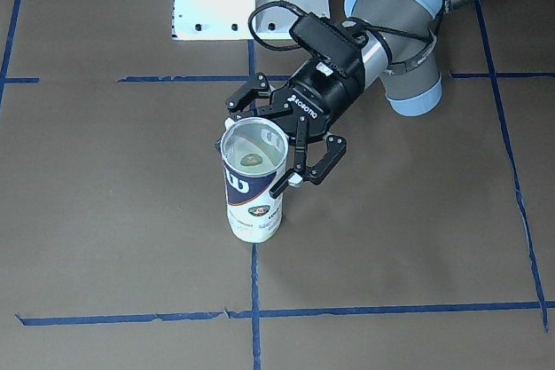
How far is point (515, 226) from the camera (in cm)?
90.6
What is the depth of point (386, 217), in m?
0.90
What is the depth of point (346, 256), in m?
0.87
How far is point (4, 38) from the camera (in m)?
1.01
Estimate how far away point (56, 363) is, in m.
0.79
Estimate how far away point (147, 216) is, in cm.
88.6
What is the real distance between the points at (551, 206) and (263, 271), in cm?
44.5
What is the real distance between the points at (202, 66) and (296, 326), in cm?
46.5
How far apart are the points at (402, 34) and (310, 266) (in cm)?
33.1
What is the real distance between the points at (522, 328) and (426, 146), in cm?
31.2
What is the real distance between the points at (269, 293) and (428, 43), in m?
0.39
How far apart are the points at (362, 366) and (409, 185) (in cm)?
28.8
